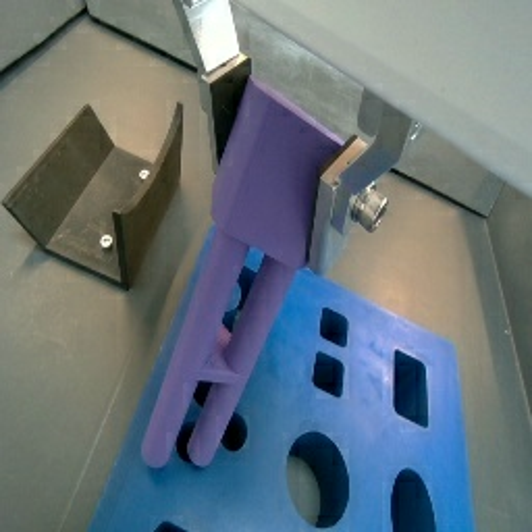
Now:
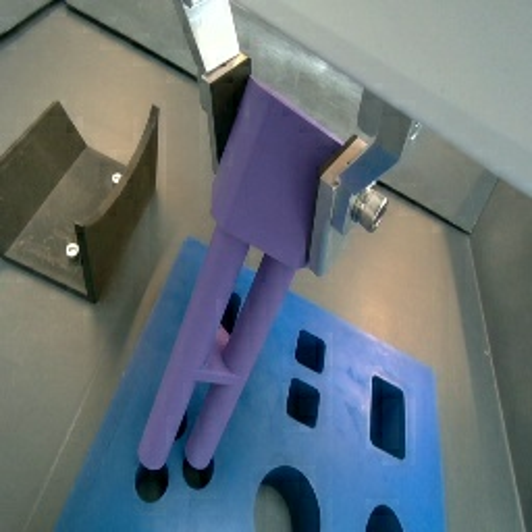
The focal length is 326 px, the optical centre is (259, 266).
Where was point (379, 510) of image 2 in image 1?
[404, 474]
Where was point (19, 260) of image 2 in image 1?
[59, 252]
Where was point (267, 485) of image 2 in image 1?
[295, 455]
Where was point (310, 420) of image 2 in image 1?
[337, 389]
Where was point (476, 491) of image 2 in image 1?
[500, 464]
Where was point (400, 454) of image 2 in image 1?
[423, 422]
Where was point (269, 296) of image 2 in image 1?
moved
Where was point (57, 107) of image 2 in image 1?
[87, 110]
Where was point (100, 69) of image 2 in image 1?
[123, 74]
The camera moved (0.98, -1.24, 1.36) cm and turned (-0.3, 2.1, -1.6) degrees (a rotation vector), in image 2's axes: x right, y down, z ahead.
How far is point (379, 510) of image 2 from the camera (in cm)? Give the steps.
Same point in image 1: (404, 474)
Lens distortion: small, but non-square pixels can throw off triangulation
Depth: about 22.1 cm
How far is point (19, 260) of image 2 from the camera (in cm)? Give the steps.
Same point in image 1: (59, 252)
Lens distortion: small
Without the rotation = (59, 252) rotated by (0.3, -2.1, 1.6) degrees = (43, 244)
Disparity in x = 43 - 19 = 24 px
Pixels from centre = 43 - 259 = -216 px
Depth = (focal length * move right - pixels from centre * move ahead) / disparity = (326 * 0.98 - (-216) * 1.36) / 24 = (319.48 - (-293.76)) / 24 = 613.24 / 24 = 25.6 cm
